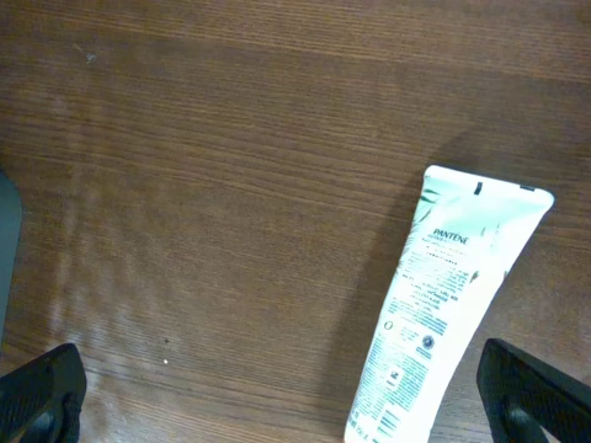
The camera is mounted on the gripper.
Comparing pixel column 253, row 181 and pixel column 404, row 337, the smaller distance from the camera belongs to pixel column 404, row 337.
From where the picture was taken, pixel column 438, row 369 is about 23 cm away.
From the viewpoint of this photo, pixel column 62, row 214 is 31 cm away.
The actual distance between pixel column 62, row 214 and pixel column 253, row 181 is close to 16 cm.
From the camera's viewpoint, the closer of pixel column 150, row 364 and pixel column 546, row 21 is pixel column 546, row 21.
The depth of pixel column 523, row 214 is 22 cm.
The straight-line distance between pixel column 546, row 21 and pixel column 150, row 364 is 37 cm.
